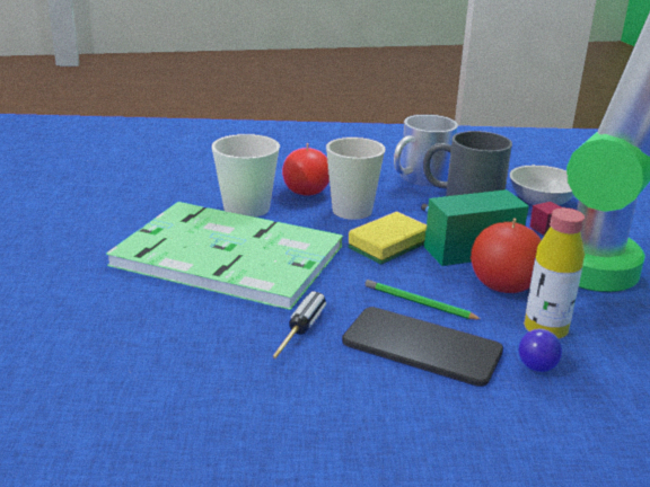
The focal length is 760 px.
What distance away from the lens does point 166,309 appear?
31.44 inches

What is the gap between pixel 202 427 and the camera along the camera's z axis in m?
0.64

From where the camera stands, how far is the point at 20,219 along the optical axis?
0.97 meters

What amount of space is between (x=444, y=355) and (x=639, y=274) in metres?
0.29

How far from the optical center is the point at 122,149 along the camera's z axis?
1202 millimetres

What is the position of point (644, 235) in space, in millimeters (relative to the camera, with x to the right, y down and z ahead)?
(418, -11, 989)

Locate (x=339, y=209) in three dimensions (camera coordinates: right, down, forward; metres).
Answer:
(0.019, -0.045, 1.003)

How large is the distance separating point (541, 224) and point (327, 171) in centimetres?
29.2

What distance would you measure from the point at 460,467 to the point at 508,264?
0.873ft

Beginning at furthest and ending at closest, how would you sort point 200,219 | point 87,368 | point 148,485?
point 200,219
point 87,368
point 148,485

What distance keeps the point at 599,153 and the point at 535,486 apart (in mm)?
373

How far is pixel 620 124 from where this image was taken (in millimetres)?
789

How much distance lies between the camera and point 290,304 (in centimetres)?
80.8

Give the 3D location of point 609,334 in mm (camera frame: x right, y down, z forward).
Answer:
(294, 94, 782)

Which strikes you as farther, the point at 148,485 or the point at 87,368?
the point at 87,368

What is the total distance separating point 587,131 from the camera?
53.30 inches

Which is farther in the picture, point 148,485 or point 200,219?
point 200,219

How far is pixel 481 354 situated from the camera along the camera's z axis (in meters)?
0.73

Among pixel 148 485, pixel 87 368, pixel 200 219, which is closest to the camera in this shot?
pixel 148 485

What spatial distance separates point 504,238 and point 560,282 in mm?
93

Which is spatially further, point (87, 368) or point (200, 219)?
point (200, 219)

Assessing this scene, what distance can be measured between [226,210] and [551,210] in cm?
42.3

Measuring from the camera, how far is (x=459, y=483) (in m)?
0.59
